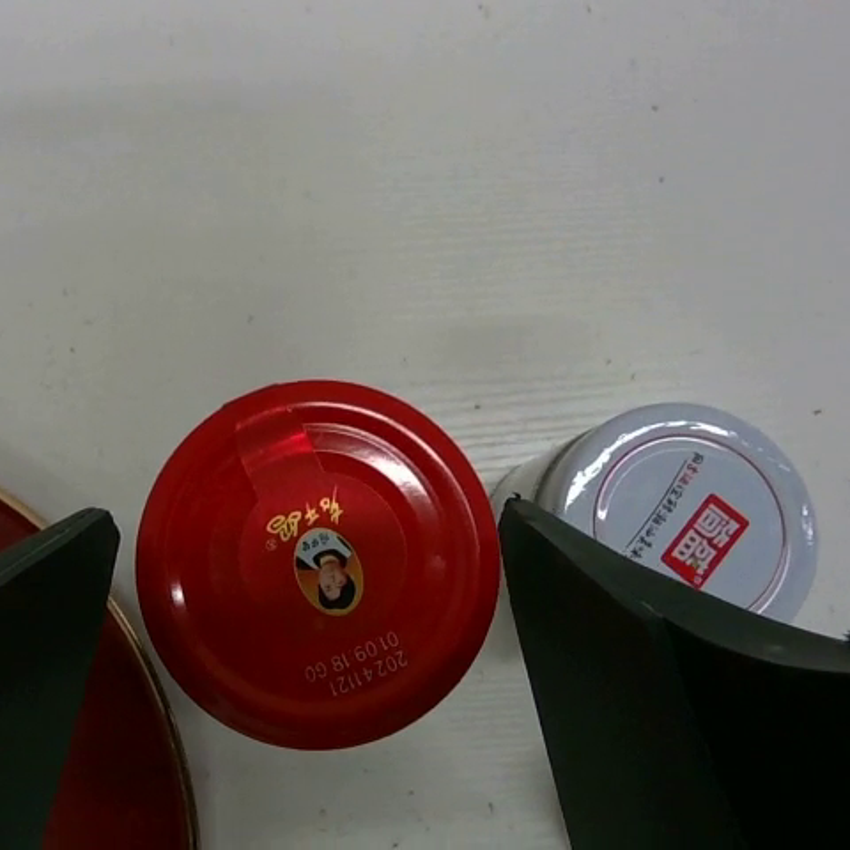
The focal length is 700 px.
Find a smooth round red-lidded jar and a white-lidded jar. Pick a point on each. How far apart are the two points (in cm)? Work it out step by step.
Smooth round red-lidded jar: at (319, 544), depth ≈ 12.3 cm
White-lidded jar: at (682, 487), depth ≈ 16.2 cm
Offset across the image ≈ 8.5 cm
Depth offset = 16.2 − 12.3 = 3.9 cm
Total distance = √(offset across the image² + depth offset²) = √(8.5² + 3.9²) = 9.4 cm
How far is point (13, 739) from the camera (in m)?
0.102
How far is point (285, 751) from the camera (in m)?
0.244
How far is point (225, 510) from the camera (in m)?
0.124
